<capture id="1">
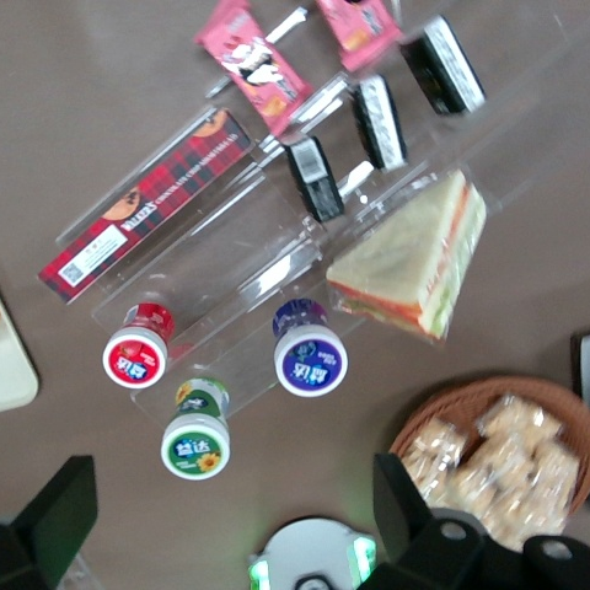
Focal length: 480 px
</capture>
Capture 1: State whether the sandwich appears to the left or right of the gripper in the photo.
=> Right.
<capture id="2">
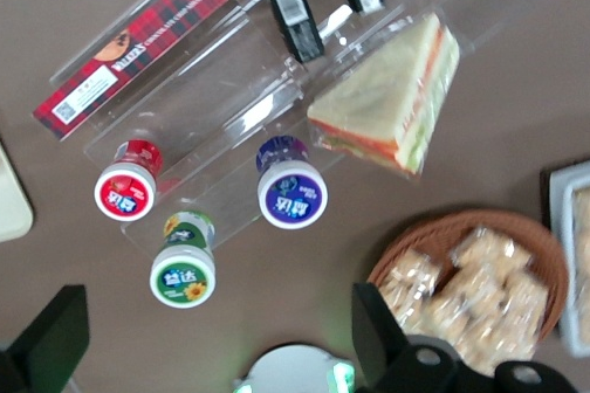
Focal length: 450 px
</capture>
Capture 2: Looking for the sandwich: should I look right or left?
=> Right.
